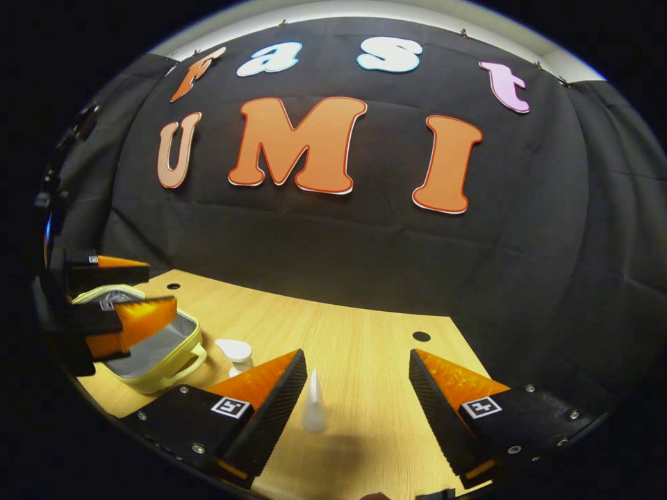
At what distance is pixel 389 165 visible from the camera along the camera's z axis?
510 mm

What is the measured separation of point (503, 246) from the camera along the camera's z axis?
52.9cm

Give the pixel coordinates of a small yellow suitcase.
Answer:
(176, 365)

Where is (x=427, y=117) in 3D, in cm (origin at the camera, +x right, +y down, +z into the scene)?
(23.2, -39.5, 44.6)

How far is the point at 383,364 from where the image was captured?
1.429ft

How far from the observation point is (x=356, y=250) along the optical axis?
60.7 centimetres

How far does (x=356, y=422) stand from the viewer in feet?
0.885

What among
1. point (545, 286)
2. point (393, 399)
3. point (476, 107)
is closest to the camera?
point (393, 399)

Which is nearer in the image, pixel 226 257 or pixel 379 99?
pixel 379 99

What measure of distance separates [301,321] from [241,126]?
65.7 centimetres

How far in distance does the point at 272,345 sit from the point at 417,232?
1.608 feet

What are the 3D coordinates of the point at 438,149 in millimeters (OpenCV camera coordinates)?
(262, -297, 474)

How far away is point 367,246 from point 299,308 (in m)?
0.291

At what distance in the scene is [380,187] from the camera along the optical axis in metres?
0.534

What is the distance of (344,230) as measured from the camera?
0.590 meters

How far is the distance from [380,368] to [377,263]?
0.319 metres

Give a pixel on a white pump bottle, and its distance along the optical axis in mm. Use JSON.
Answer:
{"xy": [235, 353], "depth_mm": 219}

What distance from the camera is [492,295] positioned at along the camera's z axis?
1.935 ft

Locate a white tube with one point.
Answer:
(313, 403)

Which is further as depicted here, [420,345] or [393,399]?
[420,345]

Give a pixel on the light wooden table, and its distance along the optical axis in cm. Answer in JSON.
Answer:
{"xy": [367, 327], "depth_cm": 58.6}
